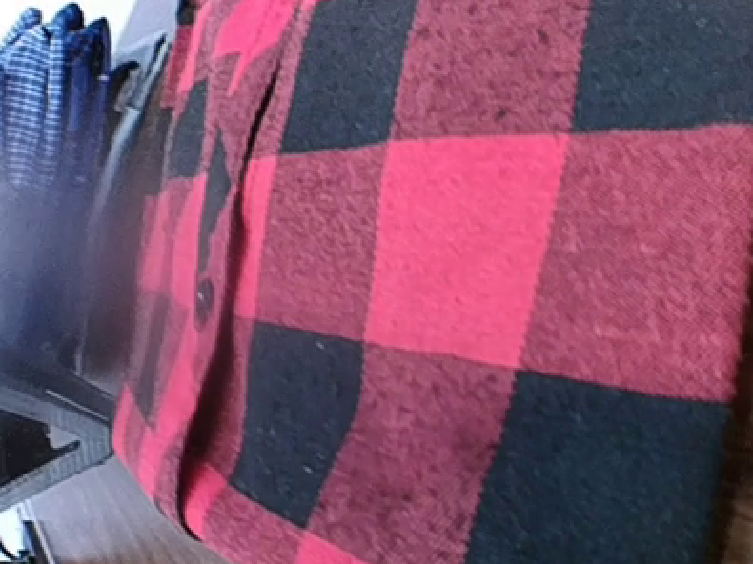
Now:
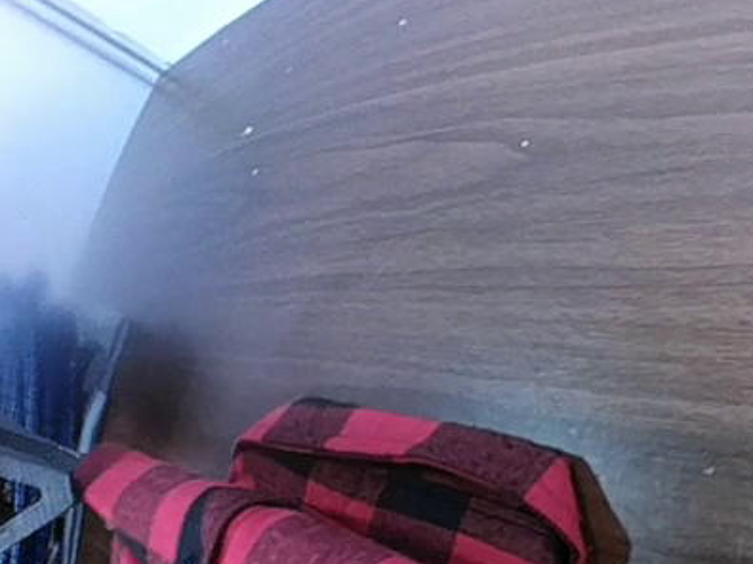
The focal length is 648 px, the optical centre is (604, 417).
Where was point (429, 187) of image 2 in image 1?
out of view
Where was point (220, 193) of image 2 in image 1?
out of view
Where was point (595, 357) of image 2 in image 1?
out of view
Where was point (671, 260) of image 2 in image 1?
out of view
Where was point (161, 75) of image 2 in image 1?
out of view
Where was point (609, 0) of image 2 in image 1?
out of view
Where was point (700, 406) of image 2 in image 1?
out of view
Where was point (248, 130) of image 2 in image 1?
out of view
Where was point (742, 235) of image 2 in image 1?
out of view
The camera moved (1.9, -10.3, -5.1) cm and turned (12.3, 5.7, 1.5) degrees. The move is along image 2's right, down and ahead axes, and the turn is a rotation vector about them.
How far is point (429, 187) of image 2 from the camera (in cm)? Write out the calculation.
Match in image 1: out of view, so can't triangulate
Estimated depth: about 24.0 cm
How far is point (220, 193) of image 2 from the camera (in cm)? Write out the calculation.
Match in image 1: out of view, so can't triangulate
Estimated depth: about 34.3 cm
